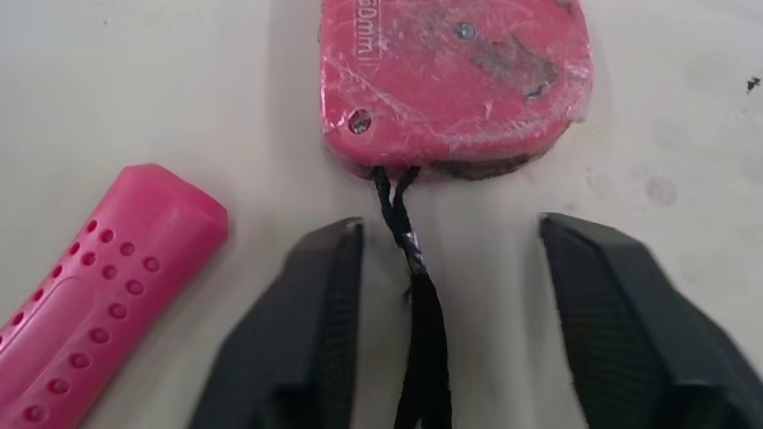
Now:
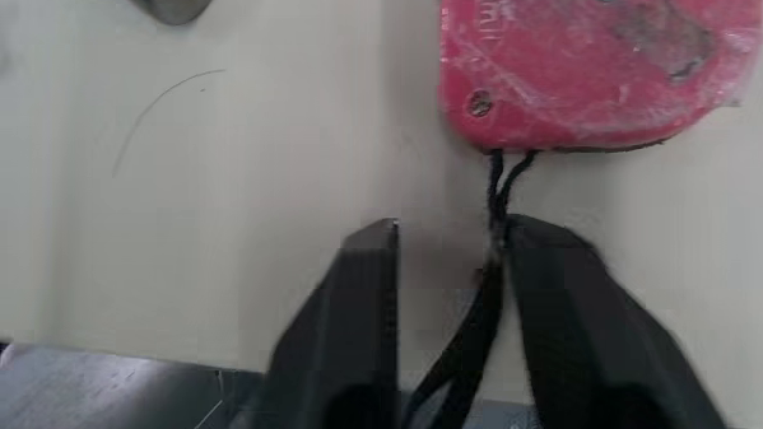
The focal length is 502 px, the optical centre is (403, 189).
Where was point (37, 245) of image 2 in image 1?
out of view
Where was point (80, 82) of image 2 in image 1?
out of view
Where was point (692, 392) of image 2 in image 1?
on the gripper
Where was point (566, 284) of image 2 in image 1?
on the gripper
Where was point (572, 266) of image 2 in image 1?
on the gripper
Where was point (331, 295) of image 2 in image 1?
on the gripper
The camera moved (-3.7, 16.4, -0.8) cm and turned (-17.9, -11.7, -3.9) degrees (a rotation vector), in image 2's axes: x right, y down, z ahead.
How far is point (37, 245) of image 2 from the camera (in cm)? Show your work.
Match in image 1: out of view, so can't triangulate
Depth by eye ≈ 11.9 cm
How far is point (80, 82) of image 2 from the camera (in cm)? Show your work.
Match in image 1: out of view, so can't triangulate
Depth by eye ≈ 12.2 cm
